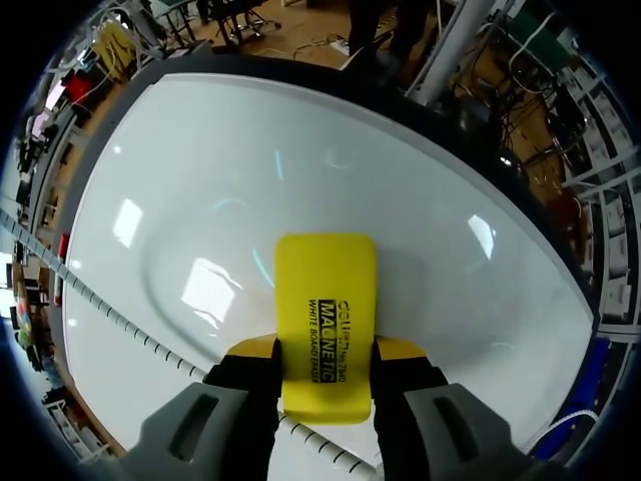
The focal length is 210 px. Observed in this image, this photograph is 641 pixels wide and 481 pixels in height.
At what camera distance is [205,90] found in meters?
0.147

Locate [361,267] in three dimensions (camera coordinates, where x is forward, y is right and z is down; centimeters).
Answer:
(9.3, 1.6, 1.0)

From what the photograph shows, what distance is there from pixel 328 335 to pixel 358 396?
38mm

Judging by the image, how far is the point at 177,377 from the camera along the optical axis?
11.3cm

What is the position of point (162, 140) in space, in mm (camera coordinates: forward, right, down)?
(139, -157, -100)

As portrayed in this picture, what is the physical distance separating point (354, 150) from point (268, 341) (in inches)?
5.03

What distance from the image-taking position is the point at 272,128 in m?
0.138

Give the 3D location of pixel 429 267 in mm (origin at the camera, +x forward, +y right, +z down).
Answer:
(126, 67, 14)

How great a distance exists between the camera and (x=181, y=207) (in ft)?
0.427

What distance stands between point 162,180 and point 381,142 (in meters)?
0.179

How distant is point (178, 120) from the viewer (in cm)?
14.2

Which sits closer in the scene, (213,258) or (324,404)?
(324,404)

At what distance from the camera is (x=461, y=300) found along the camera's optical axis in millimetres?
122

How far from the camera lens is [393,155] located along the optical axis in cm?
13.5

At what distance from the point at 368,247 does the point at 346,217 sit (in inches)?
1.56

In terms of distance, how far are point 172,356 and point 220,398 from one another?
0.384ft

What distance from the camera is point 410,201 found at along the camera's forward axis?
0.131 meters

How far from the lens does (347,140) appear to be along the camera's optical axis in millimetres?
137

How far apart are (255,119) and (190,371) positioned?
20.2cm

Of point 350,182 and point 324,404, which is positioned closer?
point 324,404
